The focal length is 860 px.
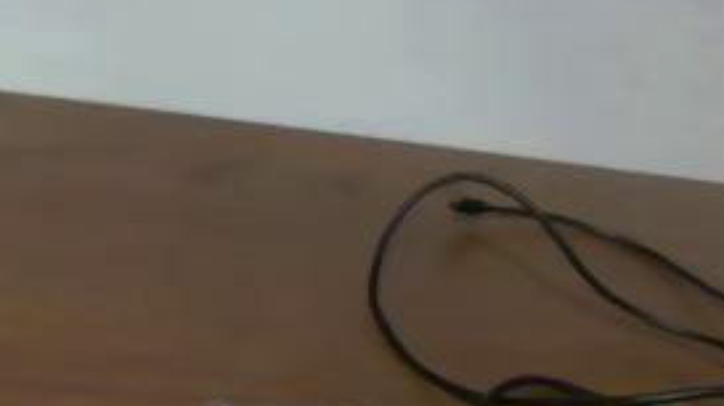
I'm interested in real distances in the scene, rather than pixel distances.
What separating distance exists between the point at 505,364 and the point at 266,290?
0.124 m

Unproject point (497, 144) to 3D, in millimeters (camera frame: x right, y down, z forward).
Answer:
(98, -42, 656)

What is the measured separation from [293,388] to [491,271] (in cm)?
16.7

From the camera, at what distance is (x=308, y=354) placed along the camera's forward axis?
0.401 metres

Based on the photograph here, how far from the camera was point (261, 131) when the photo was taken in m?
0.613

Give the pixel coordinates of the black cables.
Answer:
(542, 394)

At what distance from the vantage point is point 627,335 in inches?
18.63

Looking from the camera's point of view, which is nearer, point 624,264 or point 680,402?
point 680,402

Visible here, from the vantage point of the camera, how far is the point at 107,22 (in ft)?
1.898

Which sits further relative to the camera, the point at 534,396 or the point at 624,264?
the point at 624,264

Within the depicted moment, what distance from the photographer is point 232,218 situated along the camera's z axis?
49.9 cm

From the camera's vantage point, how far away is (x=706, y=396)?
0.433 m

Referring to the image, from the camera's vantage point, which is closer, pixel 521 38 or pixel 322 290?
pixel 322 290

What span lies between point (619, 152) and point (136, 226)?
0.379 metres

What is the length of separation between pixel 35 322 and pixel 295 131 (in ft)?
0.937

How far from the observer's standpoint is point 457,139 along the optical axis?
65.1cm

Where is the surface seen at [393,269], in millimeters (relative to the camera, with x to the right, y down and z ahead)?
(16, 37, 483)

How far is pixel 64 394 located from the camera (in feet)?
1.126
